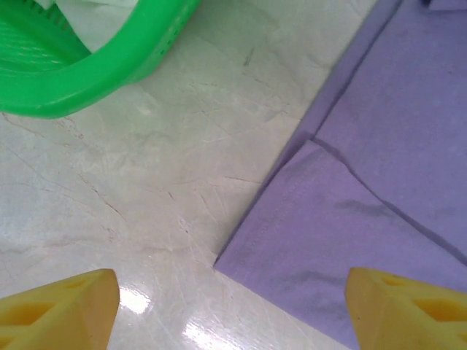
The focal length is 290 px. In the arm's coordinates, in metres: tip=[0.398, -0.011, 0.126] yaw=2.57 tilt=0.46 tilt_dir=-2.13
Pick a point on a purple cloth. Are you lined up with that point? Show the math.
Purple cloth: at (370, 195)
Where the gripper would land: (232, 227)
Gap right in the picture ≈ 0.094 m
Gap up in the picture ≈ 0.021 m
Picture right, in the arm's axes = (cos(yaw), sin(yaw)) = (cos(2.57), sin(2.57)) = (-0.841, 0.541)
Picture up, in the arm's axes = (-sin(yaw), cos(yaw)) = (-0.541, -0.841)
Move = gap right * picture right + gap up * picture up = 0.094 * (-0.841, 0.541) + 0.021 * (-0.541, -0.841) = (-0.090, 0.033) m
Target = tip + move = (0.398, -0.011) + (-0.090, 0.033) = (0.308, 0.022) m
Length of the move = sqrt((-0.090)^2 + 0.033^2) = 0.096 m
Lined up (within 0.02 m)? 0.096 >= 0.02, so no
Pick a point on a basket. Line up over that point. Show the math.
Basket: at (52, 78)
Where the gripper would land: (232, 227)
Gap right in the picture ≈ -0.067 m
Gap up in the picture ≈ 0.072 m
Picture right, in the arm's axes = (cos(yaw), sin(yaw)) = (cos(2.57), sin(2.57)) = (-0.841, 0.541)
Picture up, in the arm's axes = (-sin(yaw), cos(yaw)) = (-0.541, -0.841)
Move = gap right * picture right + gap up * picture up = -0.067 * (-0.841, 0.541) + 0.072 * (-0.541, -0.841) = (0.017, -0.097) m
Target = tip + move = (0.398, -0.011) + (0.017, -0.097) = (0.415, -0.108) m
Length of the move = sqrt(0.017^2 + (-0.097)^2) = 0.098 m
Lined up before the move (within 0.02 m)? 0.098 >= 0.02, so no
